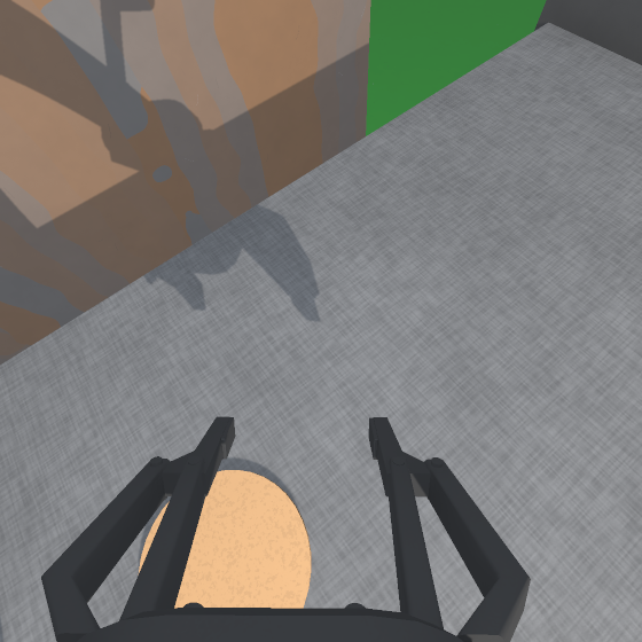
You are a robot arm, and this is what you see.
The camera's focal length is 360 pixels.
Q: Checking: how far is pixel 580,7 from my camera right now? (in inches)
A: 14.1 inches
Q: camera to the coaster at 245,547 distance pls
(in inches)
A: 7.9 inches
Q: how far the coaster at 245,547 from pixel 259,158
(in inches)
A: 24.7 inches
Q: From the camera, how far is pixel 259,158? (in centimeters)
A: 66.3 centimeters
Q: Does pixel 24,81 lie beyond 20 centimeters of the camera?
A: yes
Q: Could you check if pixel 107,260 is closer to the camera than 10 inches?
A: no
